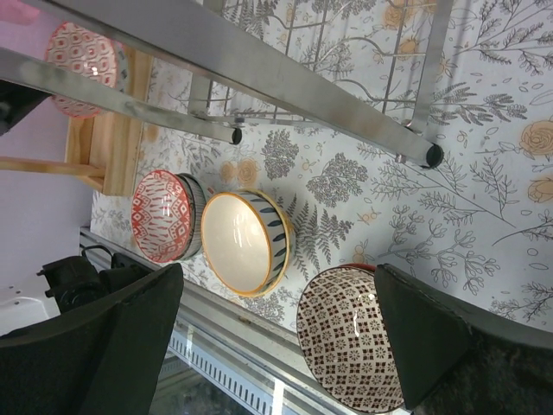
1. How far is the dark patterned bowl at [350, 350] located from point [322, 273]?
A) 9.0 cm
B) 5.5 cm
A
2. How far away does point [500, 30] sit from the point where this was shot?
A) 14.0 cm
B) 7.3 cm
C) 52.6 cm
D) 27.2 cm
D
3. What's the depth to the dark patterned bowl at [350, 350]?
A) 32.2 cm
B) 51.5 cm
A
